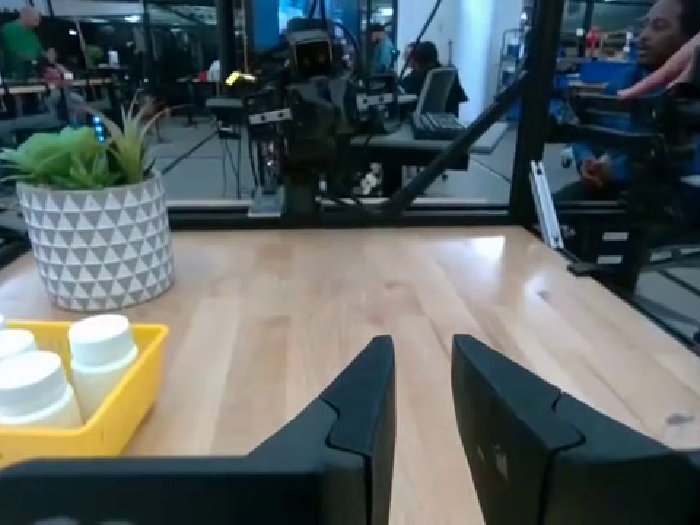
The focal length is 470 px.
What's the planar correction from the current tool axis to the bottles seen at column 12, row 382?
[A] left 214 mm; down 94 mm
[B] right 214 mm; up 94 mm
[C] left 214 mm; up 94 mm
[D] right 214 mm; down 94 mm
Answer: [A] left 214 mm; down 94 mm
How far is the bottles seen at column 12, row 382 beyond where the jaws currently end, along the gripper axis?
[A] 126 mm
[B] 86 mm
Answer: [A] 126 mm
